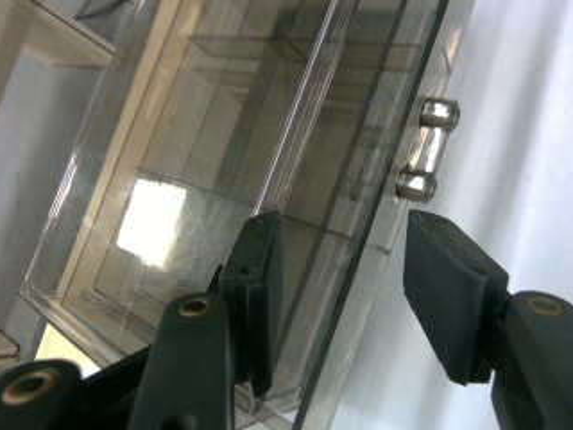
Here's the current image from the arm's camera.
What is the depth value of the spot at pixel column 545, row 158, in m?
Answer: 0.196
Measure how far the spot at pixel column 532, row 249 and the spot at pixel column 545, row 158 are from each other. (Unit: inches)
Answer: 1.9
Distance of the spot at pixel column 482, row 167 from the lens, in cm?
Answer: 21.2
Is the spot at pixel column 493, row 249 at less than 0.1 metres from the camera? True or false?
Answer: False
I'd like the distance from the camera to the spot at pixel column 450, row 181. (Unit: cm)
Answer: 21.9
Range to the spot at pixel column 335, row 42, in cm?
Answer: 13.8
